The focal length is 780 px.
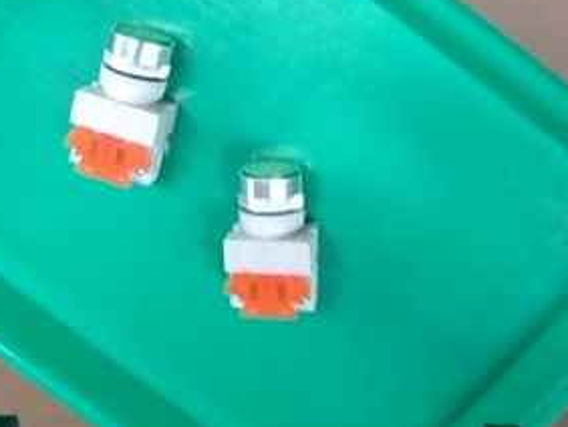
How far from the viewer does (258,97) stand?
13.40 inches

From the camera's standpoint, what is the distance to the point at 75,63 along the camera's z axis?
348 mm

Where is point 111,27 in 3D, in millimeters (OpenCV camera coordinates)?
(-75, -82, 340)

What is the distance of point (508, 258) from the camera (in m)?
0.35

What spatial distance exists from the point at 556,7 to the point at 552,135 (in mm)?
53

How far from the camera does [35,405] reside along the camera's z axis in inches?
15.99

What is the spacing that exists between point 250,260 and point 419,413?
118 mm

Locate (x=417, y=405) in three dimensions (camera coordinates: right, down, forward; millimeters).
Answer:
(64, 91, 375)

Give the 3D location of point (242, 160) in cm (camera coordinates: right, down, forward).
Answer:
(-1.8, -2.4, 35.1)

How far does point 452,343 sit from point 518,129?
0.10 m

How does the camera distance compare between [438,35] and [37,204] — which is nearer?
[438,35]

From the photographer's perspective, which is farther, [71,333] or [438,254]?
[71,333]

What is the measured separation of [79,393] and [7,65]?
0.512 ft

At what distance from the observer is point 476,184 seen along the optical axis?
0.34 meters

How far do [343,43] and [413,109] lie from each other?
4.1 centimetres

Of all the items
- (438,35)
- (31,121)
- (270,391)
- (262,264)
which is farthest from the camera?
(270,391)

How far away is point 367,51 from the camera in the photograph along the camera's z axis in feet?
1.07

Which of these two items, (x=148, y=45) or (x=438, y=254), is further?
(x=438, y=254)

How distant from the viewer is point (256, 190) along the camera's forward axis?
32.4 cm

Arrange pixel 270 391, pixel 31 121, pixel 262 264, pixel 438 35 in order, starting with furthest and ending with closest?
pixel 270 391 > pixel 31 121 > pixel 262 264 > pixel 438 35

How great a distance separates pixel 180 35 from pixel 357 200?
0.11 m

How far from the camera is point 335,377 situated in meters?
0.38

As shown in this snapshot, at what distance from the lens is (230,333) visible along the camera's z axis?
1.242 feet
